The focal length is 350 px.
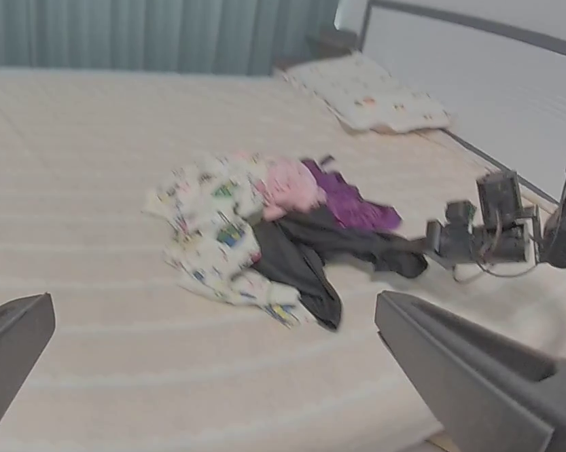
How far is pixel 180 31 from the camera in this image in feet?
5.106

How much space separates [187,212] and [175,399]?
0.294 m

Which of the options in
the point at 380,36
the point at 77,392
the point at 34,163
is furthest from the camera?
the point at 380,36

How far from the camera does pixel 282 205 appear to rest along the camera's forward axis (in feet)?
2.075

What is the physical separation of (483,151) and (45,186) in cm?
130.1

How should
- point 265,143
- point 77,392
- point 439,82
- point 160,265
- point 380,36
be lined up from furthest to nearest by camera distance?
1. point 380,36
2. point 439,82
3. point 265,143
4. point 160,265
5. point 77,392

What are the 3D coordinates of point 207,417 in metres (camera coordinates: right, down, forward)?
(-0.075, 0.217, 0.382)

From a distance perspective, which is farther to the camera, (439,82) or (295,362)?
(439,82)

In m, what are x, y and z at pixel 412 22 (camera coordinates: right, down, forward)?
(0.588, -0.824, 1.323)

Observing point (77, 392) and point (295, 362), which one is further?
point (295, 362)

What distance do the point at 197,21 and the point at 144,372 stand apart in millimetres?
1699

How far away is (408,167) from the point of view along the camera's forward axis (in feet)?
3.328

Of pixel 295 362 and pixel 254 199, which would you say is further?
pixel 254 199

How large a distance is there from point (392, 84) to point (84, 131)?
46.05 inches

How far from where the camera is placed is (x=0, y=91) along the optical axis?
0.901 m

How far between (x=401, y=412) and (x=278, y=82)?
1.406 m

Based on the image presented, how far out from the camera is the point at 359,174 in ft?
3.024

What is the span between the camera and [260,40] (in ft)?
5.858

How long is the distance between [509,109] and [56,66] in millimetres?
1978

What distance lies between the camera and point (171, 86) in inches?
48.76

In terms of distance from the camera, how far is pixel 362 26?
1602mm

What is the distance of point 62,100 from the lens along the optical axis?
3.110 ft

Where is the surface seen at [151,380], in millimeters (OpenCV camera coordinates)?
(-144, 187, 395)
